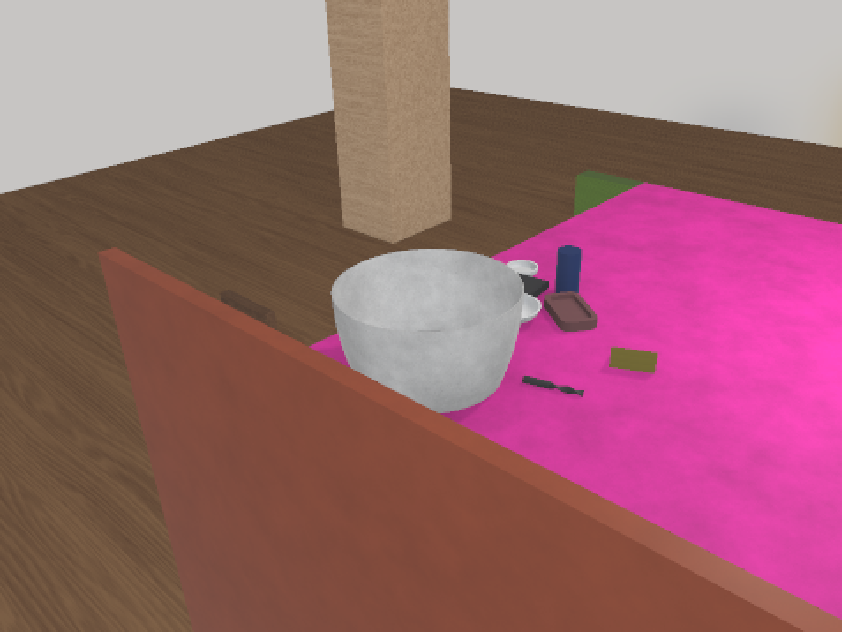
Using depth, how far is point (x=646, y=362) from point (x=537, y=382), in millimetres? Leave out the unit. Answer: 152
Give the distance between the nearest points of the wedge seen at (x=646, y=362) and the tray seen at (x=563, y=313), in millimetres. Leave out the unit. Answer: 65
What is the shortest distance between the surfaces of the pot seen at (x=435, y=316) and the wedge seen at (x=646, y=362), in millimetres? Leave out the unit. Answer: 131
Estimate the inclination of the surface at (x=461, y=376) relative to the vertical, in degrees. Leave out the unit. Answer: 11
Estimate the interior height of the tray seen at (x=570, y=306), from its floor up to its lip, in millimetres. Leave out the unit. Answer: 8
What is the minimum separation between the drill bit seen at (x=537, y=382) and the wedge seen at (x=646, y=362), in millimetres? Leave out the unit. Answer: 80
